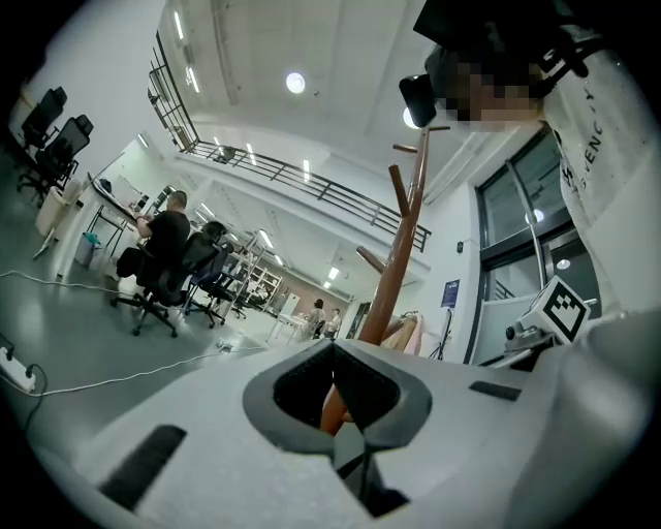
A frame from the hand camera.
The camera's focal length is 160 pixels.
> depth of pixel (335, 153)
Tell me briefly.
Estimated at 4.09 m.
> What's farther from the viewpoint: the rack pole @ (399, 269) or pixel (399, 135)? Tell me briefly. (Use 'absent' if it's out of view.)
Pixel (399, 135) is further.
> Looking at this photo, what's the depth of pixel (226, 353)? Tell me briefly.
Depth: 1.48 m.
